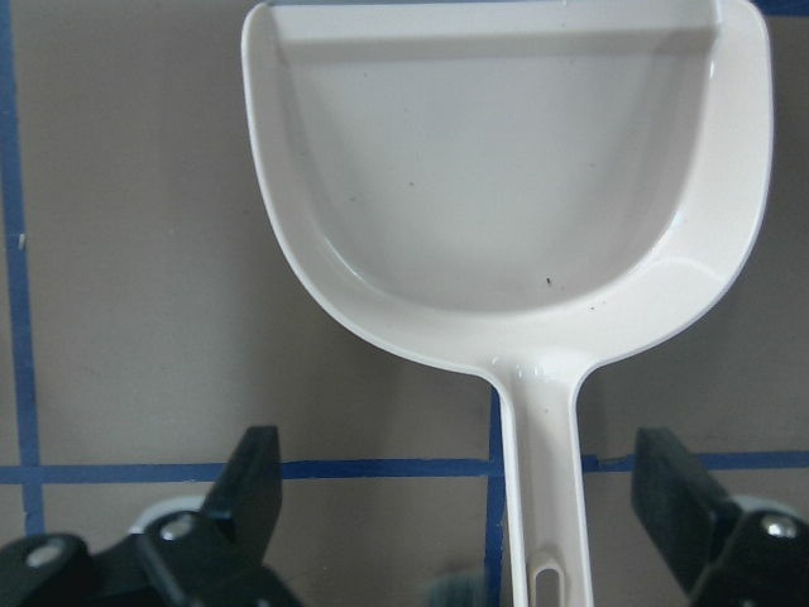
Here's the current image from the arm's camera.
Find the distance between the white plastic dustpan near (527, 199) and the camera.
Looking through the camera, the white plastic dustpan near (527, 199) is about 0.299 m away.
